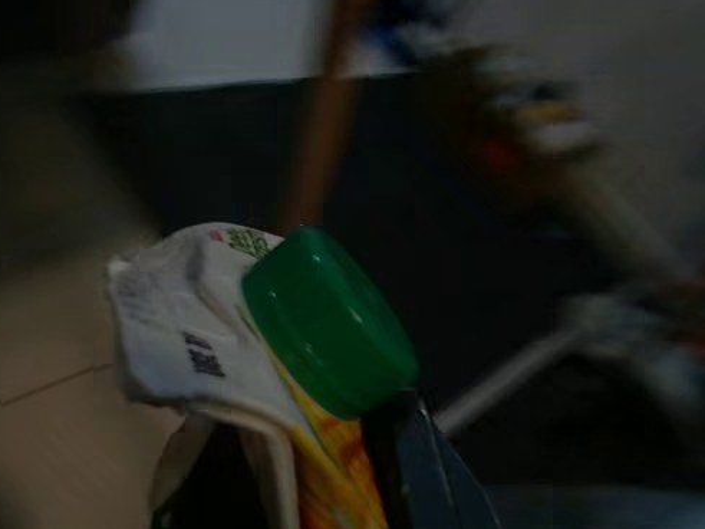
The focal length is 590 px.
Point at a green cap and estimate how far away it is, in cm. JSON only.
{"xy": [326, 318], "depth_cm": 7.3}
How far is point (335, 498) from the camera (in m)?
0.066
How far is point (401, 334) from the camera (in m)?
0.086
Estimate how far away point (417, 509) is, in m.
0.066
